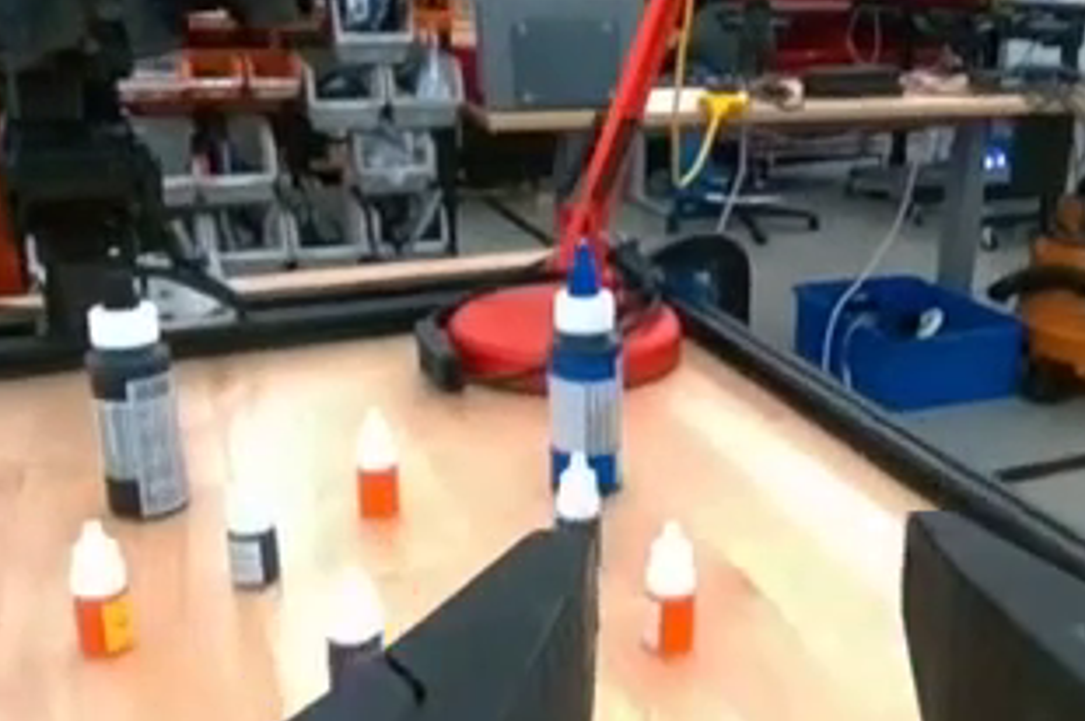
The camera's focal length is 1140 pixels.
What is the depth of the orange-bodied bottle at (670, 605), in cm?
42.0
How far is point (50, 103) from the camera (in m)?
0.618
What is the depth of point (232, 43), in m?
2.307
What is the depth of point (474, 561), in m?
0.478
